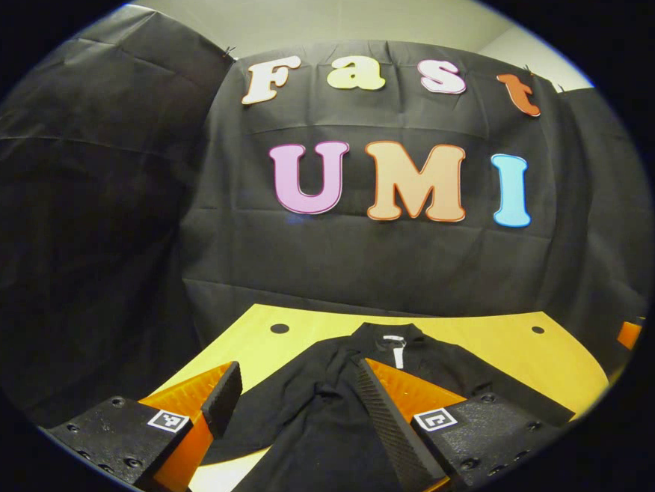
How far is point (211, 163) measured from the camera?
0.852 metres

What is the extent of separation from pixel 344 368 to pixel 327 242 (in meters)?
0.496

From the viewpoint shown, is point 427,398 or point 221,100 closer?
point 427,398

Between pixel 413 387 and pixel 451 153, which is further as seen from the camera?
pixel 451 153

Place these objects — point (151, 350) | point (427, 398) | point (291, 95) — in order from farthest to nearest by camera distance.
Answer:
point (291, 95)
point (151, 350)
point (427, 398)

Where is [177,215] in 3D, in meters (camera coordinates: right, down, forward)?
(-0.584, -0.142, 0.789)

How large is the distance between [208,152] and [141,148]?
1.131 ft

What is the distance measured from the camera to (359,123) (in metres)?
0.731

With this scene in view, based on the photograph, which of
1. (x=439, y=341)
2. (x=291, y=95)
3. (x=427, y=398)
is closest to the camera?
(x=427, y=398)

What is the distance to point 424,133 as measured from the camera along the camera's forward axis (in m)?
0.684

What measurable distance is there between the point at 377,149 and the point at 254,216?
0.520 m

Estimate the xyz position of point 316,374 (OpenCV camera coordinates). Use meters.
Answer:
(-0.014, 0.275, 0.387)

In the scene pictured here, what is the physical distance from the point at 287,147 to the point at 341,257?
0.502 meters

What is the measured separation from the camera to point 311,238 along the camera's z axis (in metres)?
0.823

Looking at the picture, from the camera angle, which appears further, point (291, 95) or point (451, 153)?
point (291, 95)

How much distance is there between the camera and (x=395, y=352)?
0.457 metres

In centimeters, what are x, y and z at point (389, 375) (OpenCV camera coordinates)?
(3.8, 8.4, 11.5)

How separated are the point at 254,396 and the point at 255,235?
2.133 feet

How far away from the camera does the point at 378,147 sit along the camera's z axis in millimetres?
722

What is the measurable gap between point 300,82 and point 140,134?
0.667m

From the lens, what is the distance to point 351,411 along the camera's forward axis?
281 mm

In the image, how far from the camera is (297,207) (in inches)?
32.54

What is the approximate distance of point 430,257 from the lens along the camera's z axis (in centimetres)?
74.5
